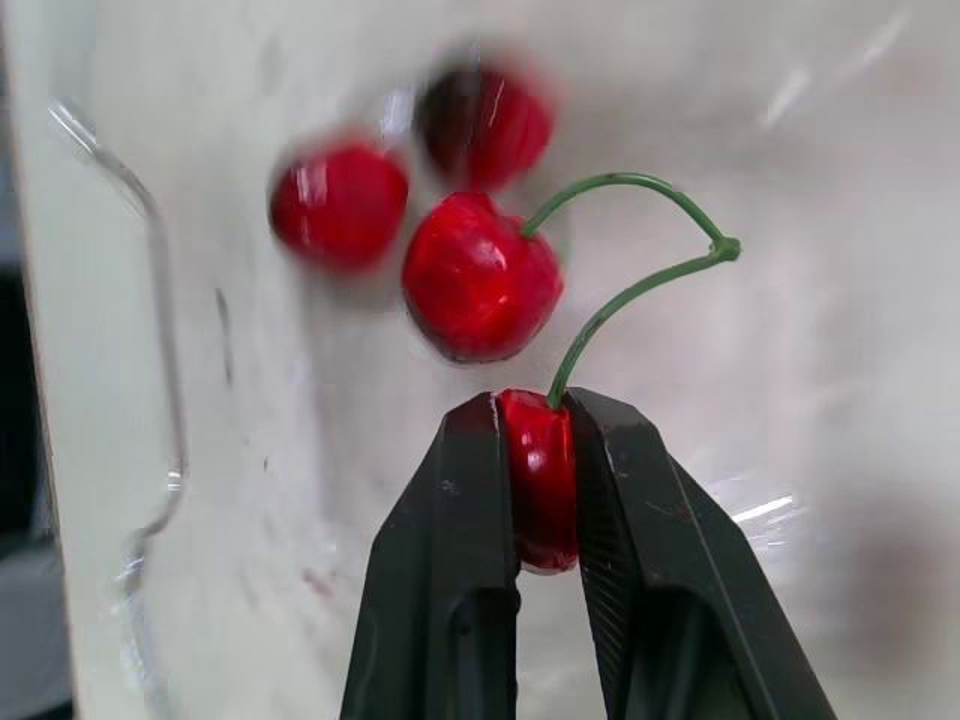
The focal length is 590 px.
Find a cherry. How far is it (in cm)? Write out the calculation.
Pixel: (338, 203)
Opposite edges: (306, 257), (375, 144)
Apparent size = √((375 - 306)² + (257 - 144)²) = 132 px
True size ≈ 3.1 cm
Depth = focal length · true size / apparent size = 590 · 3.1 / 132 = 13.9 cm
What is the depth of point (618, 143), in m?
0.14
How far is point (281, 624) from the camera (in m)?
0.16
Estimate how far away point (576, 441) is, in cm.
8.5
